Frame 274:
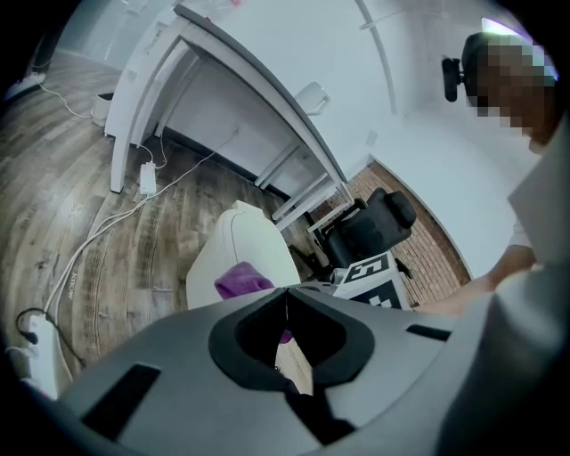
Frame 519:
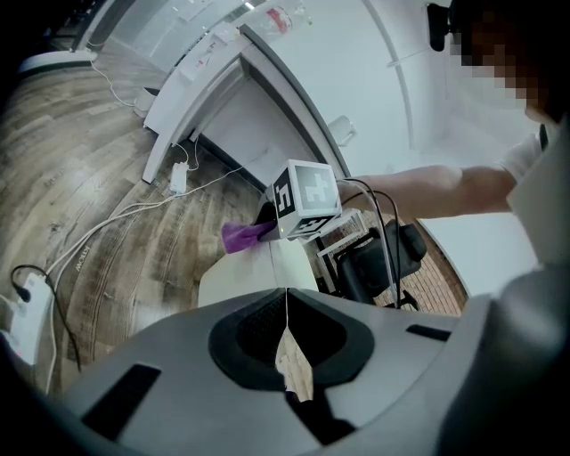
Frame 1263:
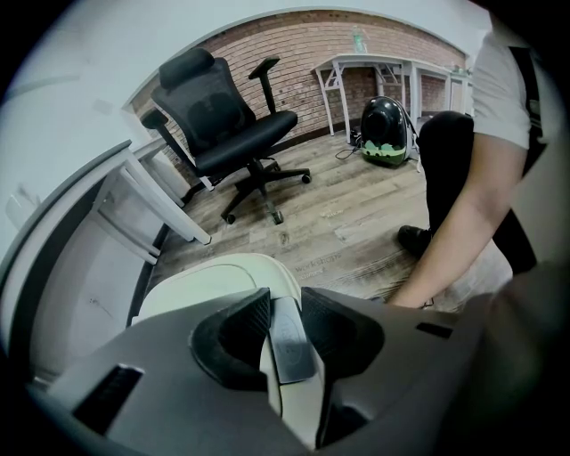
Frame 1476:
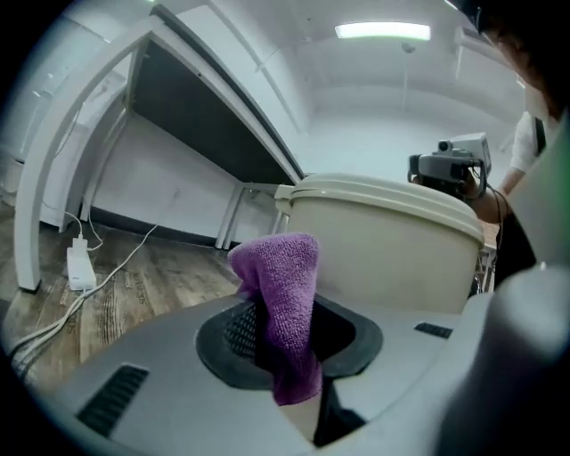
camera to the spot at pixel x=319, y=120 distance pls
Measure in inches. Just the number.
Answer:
89.0
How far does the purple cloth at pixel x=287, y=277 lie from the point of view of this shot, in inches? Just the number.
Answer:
3.2
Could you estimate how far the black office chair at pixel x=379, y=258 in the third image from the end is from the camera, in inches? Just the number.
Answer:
39.6
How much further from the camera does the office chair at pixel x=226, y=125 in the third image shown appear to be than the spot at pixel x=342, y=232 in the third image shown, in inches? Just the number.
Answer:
5.5
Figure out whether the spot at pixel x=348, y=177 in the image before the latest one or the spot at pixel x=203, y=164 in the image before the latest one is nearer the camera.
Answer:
spot at pixel x=203, y=164 in the image before the latest one
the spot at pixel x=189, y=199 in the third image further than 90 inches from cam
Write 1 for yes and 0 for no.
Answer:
0
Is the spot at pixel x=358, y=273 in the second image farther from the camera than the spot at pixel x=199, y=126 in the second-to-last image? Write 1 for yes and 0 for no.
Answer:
1
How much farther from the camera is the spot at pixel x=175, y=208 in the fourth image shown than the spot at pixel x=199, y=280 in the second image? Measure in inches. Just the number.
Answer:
15.6
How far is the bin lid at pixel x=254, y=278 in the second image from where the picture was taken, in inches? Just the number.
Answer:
10.8
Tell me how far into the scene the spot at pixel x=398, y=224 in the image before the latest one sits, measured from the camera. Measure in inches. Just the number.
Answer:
19.4
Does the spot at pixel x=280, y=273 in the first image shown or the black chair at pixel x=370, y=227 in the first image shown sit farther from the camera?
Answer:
black chair at pixel x=370, y=227 in the first image shown
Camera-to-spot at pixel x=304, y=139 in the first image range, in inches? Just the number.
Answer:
22.9
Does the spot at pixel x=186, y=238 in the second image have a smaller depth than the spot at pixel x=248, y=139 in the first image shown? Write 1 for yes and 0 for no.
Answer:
1
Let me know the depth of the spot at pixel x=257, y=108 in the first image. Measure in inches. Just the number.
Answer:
37.1
